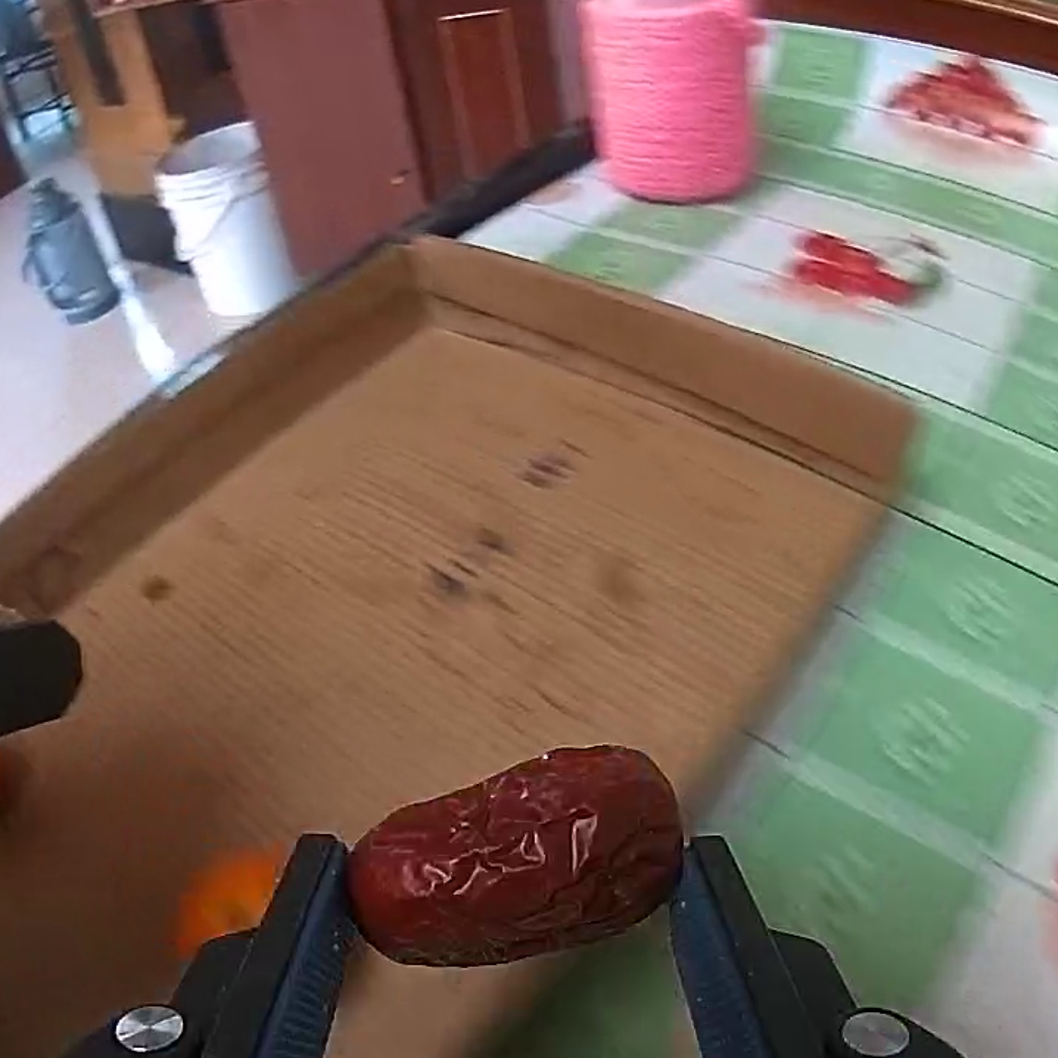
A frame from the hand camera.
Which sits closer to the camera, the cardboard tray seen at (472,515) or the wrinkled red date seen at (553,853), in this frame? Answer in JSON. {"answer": "wrinkled red date"}
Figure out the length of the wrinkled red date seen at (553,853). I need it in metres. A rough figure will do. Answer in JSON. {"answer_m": 0.04}
